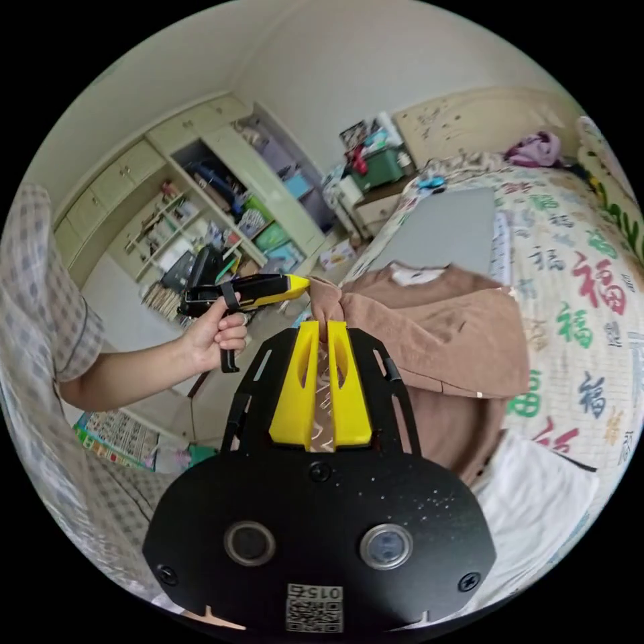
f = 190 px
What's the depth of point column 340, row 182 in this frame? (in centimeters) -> ~209.8 cm
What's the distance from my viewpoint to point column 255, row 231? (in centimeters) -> ~278.4 cm
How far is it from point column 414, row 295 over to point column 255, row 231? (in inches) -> ~115.8 in
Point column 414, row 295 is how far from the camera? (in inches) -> ~28.3 in
